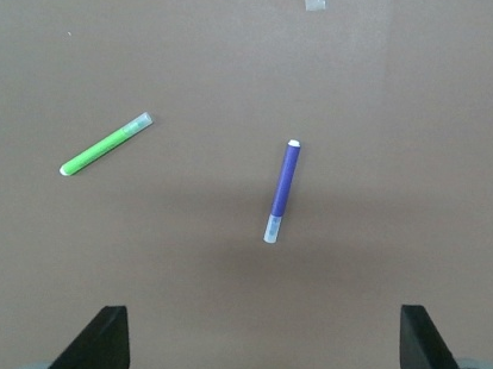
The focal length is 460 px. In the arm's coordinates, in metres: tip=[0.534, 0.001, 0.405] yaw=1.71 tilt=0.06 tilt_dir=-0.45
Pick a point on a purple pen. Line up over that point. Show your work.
Purple pen: pixel (292, 151)
Where the gripper would land: (297, 147)
Error right in the image ~ -0.006 m
Error up in the image ~ -0.005 m
Image right, in the arm's axes = (cos(yaw), sin(yaw)) = (cos(1.71), sin(1.71)) = (-0.139, 0.990)
Image up, in the arm's axes = (-sin(yaw), cos(yaw)) = (-0.990, -0.139)
Move = error right * image right + error up * image up = -0.006 * (-0.139, 0.990) + (-0.005) * (-0.990, -0.139) = (0.006, -0.005) m
Goal = tip + move = (0.534, 0.001) + (0.006, -0.005) = (0.540, -0.004) m
Distance to move = sqrt(0.006**2 + (-0.005)**2) = 0.008 m
Lined up before the move (within 0.02 m)? 0.008 < 0.02, so yes
